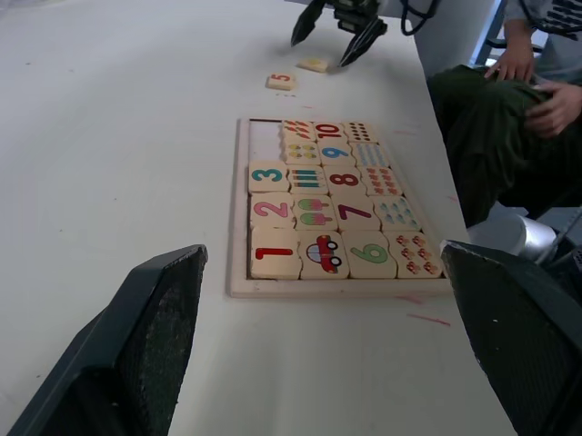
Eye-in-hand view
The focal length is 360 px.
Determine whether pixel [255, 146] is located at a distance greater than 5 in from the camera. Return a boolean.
true
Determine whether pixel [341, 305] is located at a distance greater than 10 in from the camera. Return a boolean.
false
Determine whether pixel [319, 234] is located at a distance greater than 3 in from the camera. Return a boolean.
true
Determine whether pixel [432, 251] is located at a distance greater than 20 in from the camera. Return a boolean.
false
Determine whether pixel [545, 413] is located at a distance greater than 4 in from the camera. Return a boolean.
false
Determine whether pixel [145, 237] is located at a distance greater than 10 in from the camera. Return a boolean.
false
